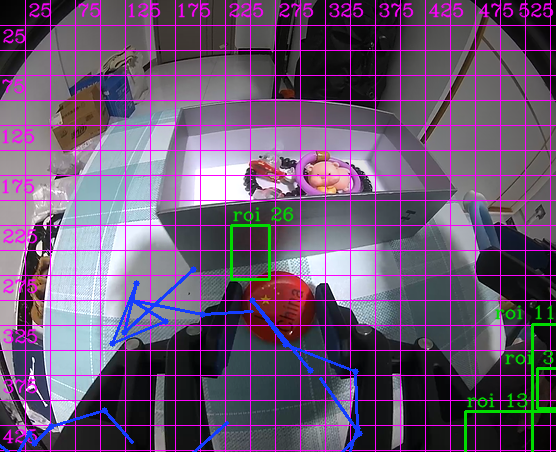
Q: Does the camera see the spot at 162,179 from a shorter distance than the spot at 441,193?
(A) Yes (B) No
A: A
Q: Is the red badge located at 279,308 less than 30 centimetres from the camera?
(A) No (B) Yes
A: B
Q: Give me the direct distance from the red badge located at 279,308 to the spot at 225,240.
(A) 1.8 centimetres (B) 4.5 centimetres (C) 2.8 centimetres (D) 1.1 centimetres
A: B
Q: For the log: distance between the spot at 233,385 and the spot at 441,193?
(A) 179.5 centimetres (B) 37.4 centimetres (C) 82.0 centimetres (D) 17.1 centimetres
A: D
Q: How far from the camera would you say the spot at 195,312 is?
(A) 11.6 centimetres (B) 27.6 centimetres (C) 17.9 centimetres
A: A
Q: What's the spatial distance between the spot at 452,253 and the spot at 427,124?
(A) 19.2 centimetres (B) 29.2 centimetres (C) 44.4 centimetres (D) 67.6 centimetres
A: B
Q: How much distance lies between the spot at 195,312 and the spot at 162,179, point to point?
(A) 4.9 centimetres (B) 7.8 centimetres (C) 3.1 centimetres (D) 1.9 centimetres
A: B
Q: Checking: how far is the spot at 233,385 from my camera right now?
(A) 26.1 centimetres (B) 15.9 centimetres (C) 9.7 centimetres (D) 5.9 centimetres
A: C
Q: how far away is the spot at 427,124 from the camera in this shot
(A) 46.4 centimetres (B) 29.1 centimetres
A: B
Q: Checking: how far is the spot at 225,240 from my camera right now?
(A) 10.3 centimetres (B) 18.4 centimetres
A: A
